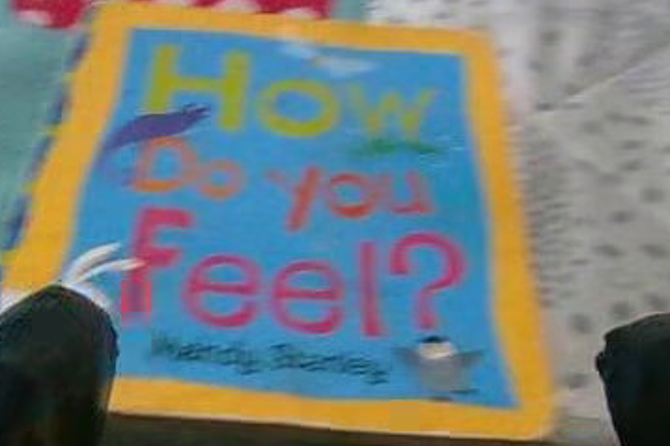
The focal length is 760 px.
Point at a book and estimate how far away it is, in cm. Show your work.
Pixel: (292, 211)
Edge pixels: (26, 201), (527, 238)
Size in the image = sqrt((527 - 26)^2 + (238 - 201)^2) = 502 px
True size: about 16.9 cm
Depth = focal length * true size / size in the image = 760 * 16.9 / 502 = 25.6 cm
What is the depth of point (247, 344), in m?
0.226
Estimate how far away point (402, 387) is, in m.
0.220
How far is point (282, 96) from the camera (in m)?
0.294
